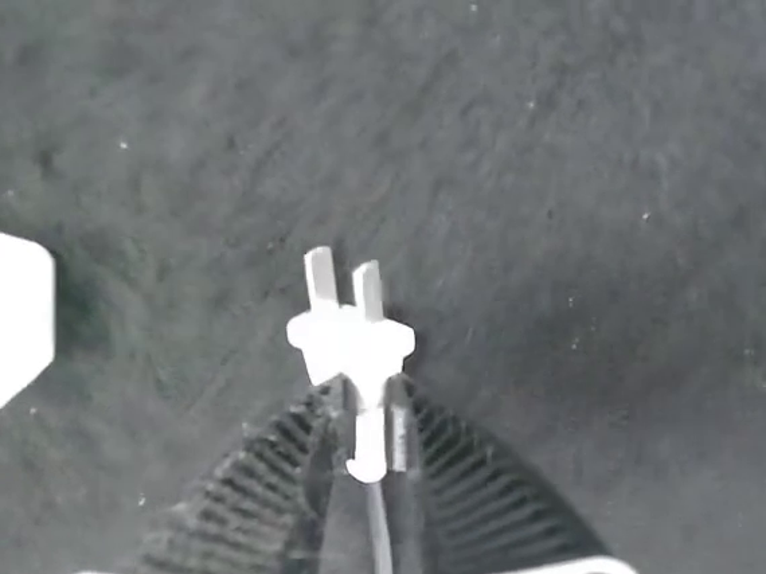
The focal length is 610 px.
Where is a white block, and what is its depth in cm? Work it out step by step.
Pixel: (11, 315)
Edges: (20, 238), (20, 391)
Span in pixels = 391 - 238 = 153 px
True span ≈ 3.1 cm
Depth = focal length · true span / span in pixels = 610 · 3.1 / 153 = 12.4 cm
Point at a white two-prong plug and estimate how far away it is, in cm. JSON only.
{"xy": [351, 335], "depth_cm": 11.8}
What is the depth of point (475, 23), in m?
0.102
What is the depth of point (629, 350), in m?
0.129
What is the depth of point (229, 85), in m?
0.107
